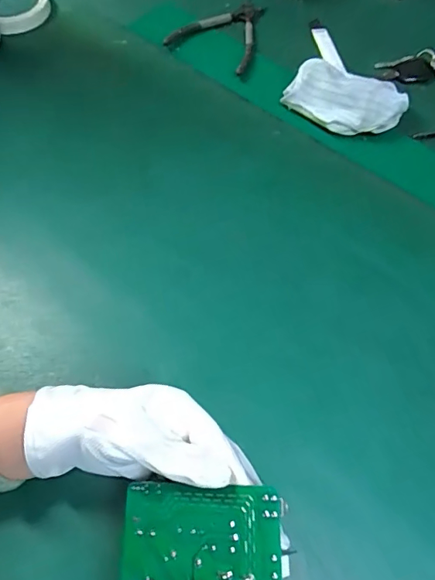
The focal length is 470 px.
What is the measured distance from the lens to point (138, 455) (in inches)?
10.69

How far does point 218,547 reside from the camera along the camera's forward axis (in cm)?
26.1

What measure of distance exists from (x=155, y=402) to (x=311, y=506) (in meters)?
0.157

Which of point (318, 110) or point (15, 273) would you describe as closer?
point (15, 273)

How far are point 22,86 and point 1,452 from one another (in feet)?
1.451

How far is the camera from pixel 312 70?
0.523 meters

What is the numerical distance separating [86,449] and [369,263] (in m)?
0.299

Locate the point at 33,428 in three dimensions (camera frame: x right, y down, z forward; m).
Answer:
(-0.119, 0.090, 0.302)

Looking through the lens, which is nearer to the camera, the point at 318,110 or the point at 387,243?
the point at 387,243

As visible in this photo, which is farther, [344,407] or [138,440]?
[344,407]

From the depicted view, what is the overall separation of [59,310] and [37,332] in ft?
0.090

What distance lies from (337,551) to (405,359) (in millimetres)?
158

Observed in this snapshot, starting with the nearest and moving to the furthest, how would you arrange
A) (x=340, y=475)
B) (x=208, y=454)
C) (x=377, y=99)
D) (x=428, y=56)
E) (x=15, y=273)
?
1. (x=208, y=454)
2. (x=340, y=475)
3. (x=15, y=273)
4. (x=377, y=99)
5. (x=428, y=56)

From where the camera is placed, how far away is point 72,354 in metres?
0.402

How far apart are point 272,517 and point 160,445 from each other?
0.074 m

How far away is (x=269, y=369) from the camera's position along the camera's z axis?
1.285 feet

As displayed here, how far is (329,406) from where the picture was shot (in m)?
0.378

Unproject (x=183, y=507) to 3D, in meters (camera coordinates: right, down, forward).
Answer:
(-0.021, 0.131, 0.281)

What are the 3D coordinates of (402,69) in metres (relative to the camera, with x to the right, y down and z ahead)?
(0.227, -0.272, 0.574)

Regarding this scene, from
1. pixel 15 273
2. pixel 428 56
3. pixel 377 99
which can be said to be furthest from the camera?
pixel 428 56

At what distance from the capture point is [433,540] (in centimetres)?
34.0

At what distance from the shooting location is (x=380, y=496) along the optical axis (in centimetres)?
35.6

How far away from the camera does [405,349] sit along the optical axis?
395mm
